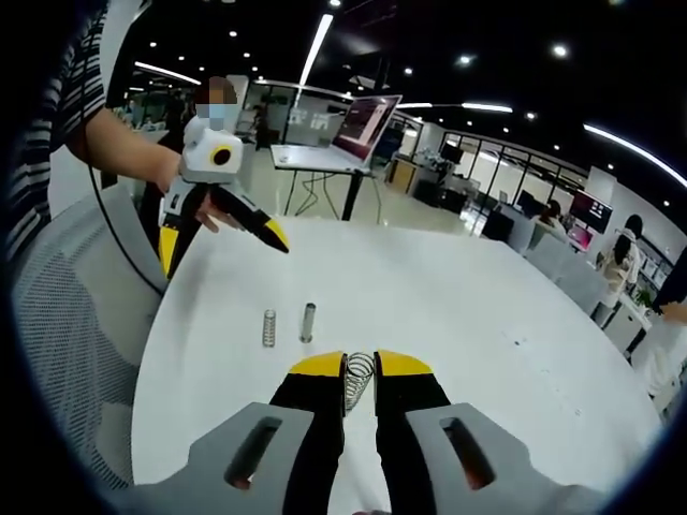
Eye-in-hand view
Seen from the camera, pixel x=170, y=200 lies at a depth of 18.3 cm.
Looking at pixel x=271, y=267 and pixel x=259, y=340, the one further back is pixel x=271, y=267.
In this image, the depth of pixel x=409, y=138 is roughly 526.2 cm.
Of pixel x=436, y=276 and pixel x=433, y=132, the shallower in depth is pixel x=436, y=276.
